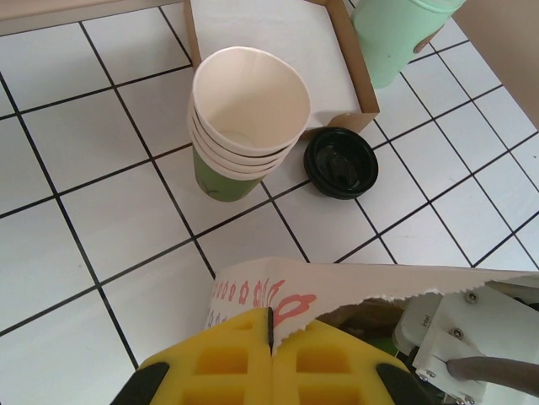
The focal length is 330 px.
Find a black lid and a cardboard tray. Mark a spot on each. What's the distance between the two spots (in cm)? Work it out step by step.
Black lid: pixel (339, 159), depth ~ 41.2 cm
Cardboard tray: pixel (354, 121), depth ~ 41.0 cm
Offset across the image ~ 5.0 cm
Depth offset = 41.2 - 41.0 = 0.2 cm
Straight-line distance = sqrt(offset across the image**2 + depth offset**2) = sqrt(5.0**2 + 0.2**2) = 5.0 cm
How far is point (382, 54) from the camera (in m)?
0.43
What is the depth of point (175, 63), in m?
0.41
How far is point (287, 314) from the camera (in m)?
0.08
